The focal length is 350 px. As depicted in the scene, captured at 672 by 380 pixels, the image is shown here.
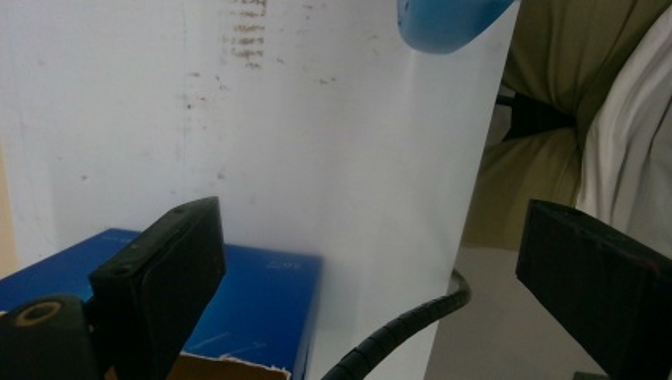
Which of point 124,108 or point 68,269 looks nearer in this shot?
point 68,269

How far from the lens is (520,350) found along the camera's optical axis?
1167 millimetres

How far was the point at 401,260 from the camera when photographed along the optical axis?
0.369 metres

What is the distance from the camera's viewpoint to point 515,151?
471 millimetres

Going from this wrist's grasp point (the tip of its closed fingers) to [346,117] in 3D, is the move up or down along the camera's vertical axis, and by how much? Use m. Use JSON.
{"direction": "up", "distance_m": 0.078}

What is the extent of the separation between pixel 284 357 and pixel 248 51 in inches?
10.47

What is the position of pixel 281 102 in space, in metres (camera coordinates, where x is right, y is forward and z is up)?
(-0.053, 0.334, 0.086)

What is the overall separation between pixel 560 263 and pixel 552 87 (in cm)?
44.4

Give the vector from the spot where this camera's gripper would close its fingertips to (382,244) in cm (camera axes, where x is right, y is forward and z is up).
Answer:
(4.0, 25.2, -5.0)

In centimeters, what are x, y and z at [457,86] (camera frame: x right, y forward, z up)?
(11.2, 31.8, 9.7)

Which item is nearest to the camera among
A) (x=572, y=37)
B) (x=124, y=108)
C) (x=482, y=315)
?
(x=124, y=108)

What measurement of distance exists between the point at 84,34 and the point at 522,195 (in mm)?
523

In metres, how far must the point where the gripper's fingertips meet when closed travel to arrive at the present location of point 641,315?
0.071

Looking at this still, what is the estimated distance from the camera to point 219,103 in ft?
1.115

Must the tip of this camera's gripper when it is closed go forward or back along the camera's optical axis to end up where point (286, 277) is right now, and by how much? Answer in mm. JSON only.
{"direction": "forward", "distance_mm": 212}

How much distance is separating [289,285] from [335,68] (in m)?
0.206

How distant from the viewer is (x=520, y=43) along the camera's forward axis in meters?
0.411

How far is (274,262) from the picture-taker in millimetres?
351

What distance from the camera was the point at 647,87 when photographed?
36.1 cm

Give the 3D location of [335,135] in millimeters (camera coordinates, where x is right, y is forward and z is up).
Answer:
(-1, 339, 54)

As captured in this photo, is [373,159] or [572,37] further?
[572,37]

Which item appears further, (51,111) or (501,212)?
(501,212)

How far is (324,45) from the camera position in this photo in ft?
1.042

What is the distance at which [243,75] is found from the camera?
1.085ft

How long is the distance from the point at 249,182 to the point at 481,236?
0.323 meters

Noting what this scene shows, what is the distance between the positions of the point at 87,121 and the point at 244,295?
0.825 feet

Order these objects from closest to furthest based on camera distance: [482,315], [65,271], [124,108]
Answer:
[65,271] < [124,108] < [482,315]
